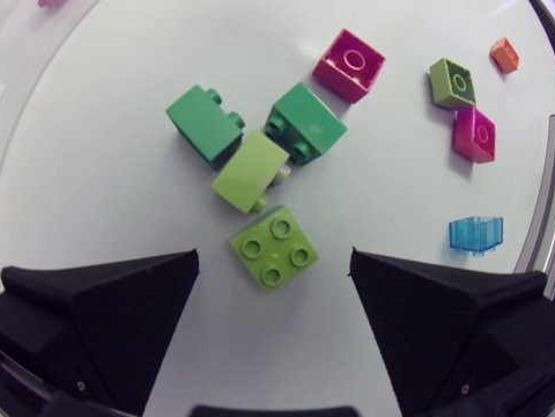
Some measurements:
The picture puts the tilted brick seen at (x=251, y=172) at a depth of 107 millimetres.
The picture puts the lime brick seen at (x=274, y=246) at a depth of 122 millimetres.
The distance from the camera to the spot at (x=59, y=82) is 115 millimetres.
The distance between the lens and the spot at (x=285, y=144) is 127 millimetres.
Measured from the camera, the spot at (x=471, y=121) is 141 millimetres away.
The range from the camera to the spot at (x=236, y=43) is 134 millimetres.
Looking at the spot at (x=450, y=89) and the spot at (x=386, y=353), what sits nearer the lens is the spot at (x=386, y=353).
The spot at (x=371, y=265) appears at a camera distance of 90 millimetres.
